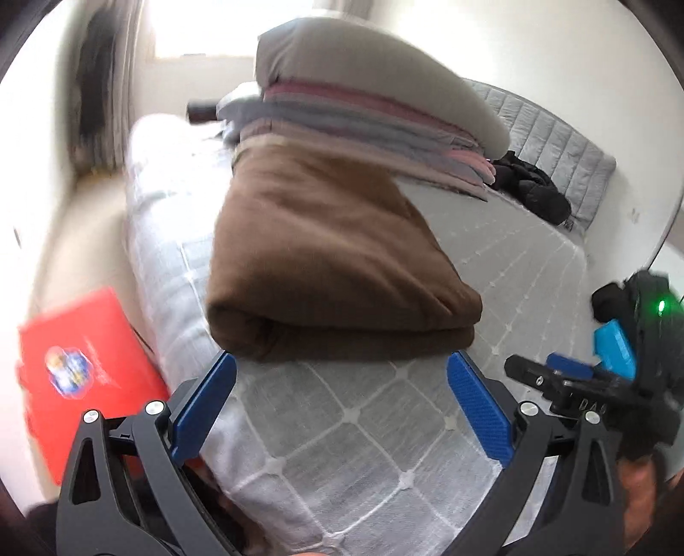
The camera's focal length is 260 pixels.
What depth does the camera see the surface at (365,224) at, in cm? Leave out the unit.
31.3
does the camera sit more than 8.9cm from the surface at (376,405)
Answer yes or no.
Yes
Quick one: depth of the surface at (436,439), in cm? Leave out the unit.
19.7
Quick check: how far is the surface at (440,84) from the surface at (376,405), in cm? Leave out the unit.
84.2
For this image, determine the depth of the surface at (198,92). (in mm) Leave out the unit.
1558
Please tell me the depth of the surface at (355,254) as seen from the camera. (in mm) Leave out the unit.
227
